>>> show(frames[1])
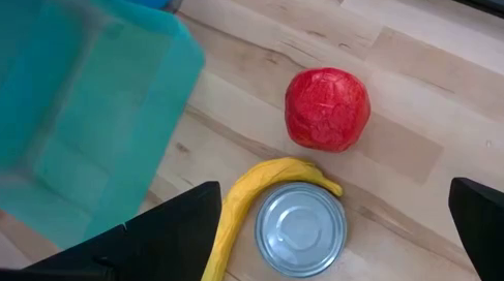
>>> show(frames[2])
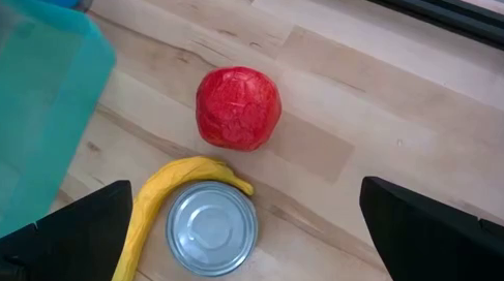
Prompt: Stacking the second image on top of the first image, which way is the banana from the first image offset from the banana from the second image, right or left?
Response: Right

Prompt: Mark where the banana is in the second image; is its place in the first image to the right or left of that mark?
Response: Right

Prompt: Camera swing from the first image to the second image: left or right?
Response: Right

